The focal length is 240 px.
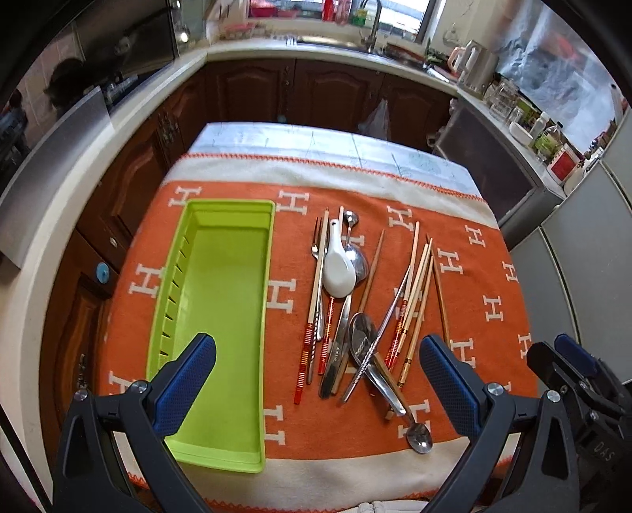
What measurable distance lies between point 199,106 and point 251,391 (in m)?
0.98

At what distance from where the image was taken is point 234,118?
2.898 ft

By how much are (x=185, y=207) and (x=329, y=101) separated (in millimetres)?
893

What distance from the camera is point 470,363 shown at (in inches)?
10.82

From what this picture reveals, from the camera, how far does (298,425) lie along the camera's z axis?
219mm

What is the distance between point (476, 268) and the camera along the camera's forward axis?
1.174ft

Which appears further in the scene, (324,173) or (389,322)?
(324,173)

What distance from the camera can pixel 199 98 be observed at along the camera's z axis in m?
0.69

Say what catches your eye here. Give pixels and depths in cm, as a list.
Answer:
- white ceramic spoon (339, 268): 29.2 cm
- empty lime-green tray (221, 284): 28.0 cm
- fork (315, 245): 32.5 cm
- orange cloth (486, 276): 35.4 cm

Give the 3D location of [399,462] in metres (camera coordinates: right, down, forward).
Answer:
(0.100, 0.230, 0.205)

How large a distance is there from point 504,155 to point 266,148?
829mm

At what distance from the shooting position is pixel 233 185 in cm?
36.1

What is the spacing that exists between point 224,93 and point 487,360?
1.18 m

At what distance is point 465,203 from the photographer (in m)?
0.44

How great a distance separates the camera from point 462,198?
44.5 centimetres

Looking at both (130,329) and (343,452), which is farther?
(130,329)

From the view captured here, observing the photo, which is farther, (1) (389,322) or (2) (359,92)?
(2) (359,92)

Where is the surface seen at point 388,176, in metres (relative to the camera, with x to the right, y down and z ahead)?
(0.140, -0.174, 0.427)
